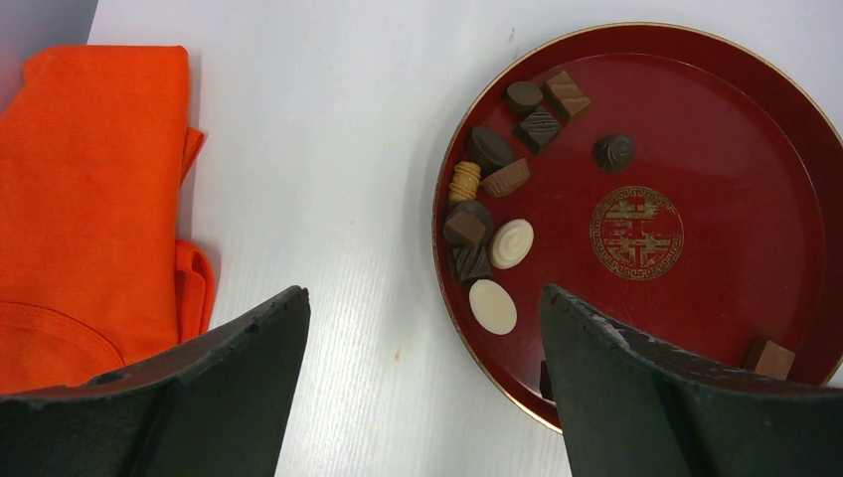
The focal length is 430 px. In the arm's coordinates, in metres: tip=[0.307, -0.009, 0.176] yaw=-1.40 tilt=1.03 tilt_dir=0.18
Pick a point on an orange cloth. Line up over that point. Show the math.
Orange cloth: pixel (100, 144)
Where the gripper would land: (428, 298)
Error right in the image ≈ -0.233 m
Error up in the image ≈ 0.109 m
Image right, in the arm's axes = (cos(yaw), sin(yaw)) = (cos(-1.40), sin(-1.40)) = (0.170, -0.985)
Image up, in the arm's axes = (-sin(yaw), cos(yaw)) = (0.985, 0.170)
Move = error right × image right + error up × image up = -0.233 × (0.170, -0.985) + 0.109 × (0.985, 0.170) = (0.068, 0.248) m
Target = tip + move = (0.307, -0.009) + (0.068, 0.248) = (0.375, 0.239) m
Distance to move = √(0.068² + 0.248²) = 0.257 m
Lined up already (within 0.02 m)? 0.257 ≥ 0.02, so no
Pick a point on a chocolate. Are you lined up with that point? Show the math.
Chocolate: pixel (537, 131)
Where the gripper would land: (428, 298)
Error right in the image ≈ 0.079 m
Error up in the image ≈ 0.118 m
Image right, in the arm's axes = (cos(yaw), sin(yaw)) = (cos(-1.40), sin(-1.40)) = (0.170, -0.985)
Image up, in the arm's axes = (-sin(yaw), cos(yaw)) = (0.985, 0.170)
Move = error right × image right + error up × image up = 0.079 × (0.170, -0.985) + 0.118 × (0.985, 0.170) = (0.130, -0.058) m
Target = tip + move = (0.307, -0.009) + (0.130, -0.058) = (0.437, -0.067) m
Distance to move = √(0.130² + (-0.058)²) = 0.142 m
Lined up (within 0.02 m)? 0.142 ≥ 0.02, so no
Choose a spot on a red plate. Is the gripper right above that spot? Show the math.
Red plate: pixel (736, 169)
Where the gripper would land: (428, 298)
Error right in the image ≈ 0.233 m
Error up in the image ≈ 0.095 m
Image right, in the arm's axes = (cos(yaw), sin(yaw)) = (cos(-1.40), sin(-1.40)) = (0.170, -0.985)
Image up, in the arm's axes = (-sin(yaw), cos(yaw)) = (0.985, 0.170)
Move = error right × image right + error up × image up = 0.233 × (0.170, -0.985) + 0.095 × (0.985, 0.170) = (0.133, -0.213) m
Target = tip + move = (0.307, -0.009) + (0.133, -0.213) = (0.440, -0.222) m
Distance to move = √(0.133² + (-0.213)²) = 0.251 m
Lined up (within 0.02 m)? 0.251 ≥ 0.02, so no
